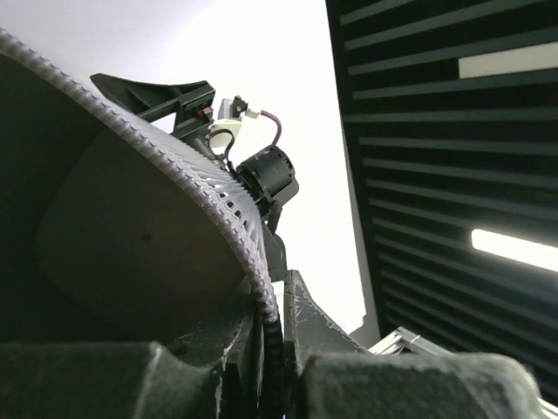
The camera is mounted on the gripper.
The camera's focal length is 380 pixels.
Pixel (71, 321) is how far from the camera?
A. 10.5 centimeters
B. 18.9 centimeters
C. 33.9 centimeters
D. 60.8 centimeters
B
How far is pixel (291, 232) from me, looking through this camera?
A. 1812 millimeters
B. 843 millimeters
B
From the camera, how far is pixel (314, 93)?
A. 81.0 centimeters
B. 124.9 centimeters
A
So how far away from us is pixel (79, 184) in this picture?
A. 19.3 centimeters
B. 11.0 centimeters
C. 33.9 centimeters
A
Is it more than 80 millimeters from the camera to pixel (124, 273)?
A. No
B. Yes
B
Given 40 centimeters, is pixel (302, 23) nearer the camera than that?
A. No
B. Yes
A
